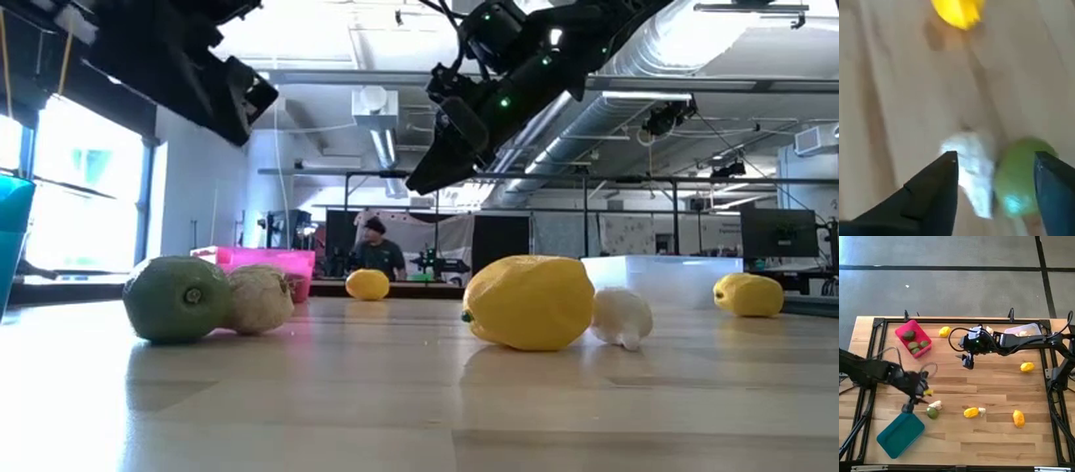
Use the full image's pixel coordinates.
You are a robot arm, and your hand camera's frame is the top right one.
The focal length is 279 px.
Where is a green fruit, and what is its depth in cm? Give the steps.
Position in the image: (1022, 177)
Edges: (1008, 215), (1034, 138)
Size in the image = √((1034 - 1008)² + (215 - 138)²) = 81 px
Real size ≈ 6.0 cm
Depth = focal length · real size / size in the image = 279 · 6.0 / 81 = 20.7 cm
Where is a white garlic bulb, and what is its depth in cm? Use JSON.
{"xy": [968, 165], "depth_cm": 19.6}
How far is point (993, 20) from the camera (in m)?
0.288
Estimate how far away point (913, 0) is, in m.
0.291
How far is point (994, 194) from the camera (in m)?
0.221
